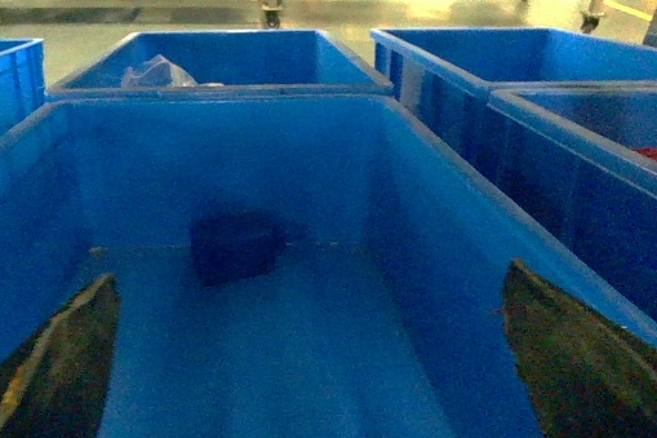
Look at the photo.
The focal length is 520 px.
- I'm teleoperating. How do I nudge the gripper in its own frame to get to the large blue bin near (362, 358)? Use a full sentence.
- You'd move 67 mm to the right, 240 mm down and 188 mm forward.
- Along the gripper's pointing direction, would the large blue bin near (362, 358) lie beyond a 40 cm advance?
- no
